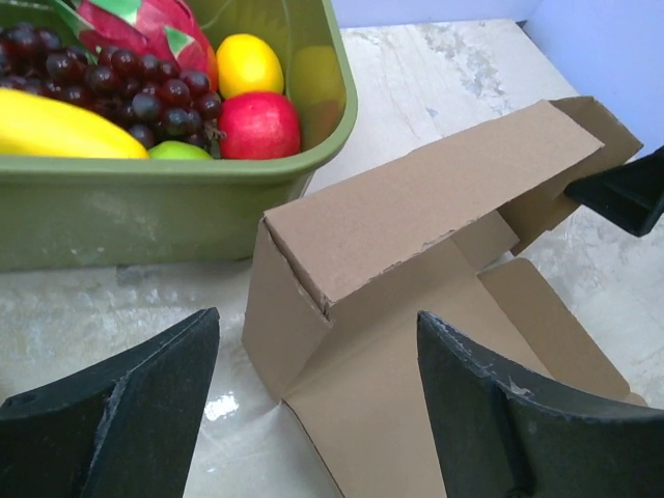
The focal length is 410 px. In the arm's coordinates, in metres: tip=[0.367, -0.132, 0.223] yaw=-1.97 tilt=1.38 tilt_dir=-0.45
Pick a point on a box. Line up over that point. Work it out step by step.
Box: at (397, 241)
Spot straight below the gripper: (260, 411)
Offset right in the picture ≈ 0.046 m
Offset up in the picture ≈ 0.055 m
Picture right, in the arm's axes = (cos(yaw), sin(yaw)) = (cos(-1.97), sin(-1.97)) = (-0.389, -0.921)
Picture up, in the arm's axes = (-sin(yaw), cos(yaw)) = (0.921, -0.389)
Move = offset right × picture right + offset up × picture up = 0.046 × (-0.389, -0.921) + 0.055 × (0.921, -0.389) = (0.033, -0.064) m
Target = tip + move = (0.367, -0.132) + (0.033, -0.064) = (0.400, -0.196) m
Length of the move = √(0.033² + (-0.064)²) = 0.072 m
Lined up before the move (within 0.02 m)? 0.072 ≥ 0.02, so no
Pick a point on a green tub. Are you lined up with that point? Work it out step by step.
Green tub: at (73, 212)
Spot straight below the gripper: (260, 411)
Offset right in the picture ≈ -0.128 m
Offset up in the picture ≈ 0.085 m
Picture right, in the arm's axes = (cos(yaw), sin(yaw)) = (cos(-1.97), sin(-1.97)) = (-0.389, -0.921)
Picture up, in the arm's axes = (-sin(yaw), cos(yaw)) = (0.921, -0.389)
Move = offset right × picture right + offset up × picture up = -0.128 × (-0.389, -0.921) + 0.085 × (0.921, -0.389) = (0.128, 0.085) m
Target = tip + move = (0.367, -0.132) + (0.128, 0.085) = (0.495, -0.047) m
Length of the move = √(0.128² + 0.085²) = 0.154 m
Lined up (within 0.02 m)? 0.154 ≥ 0.02, so no
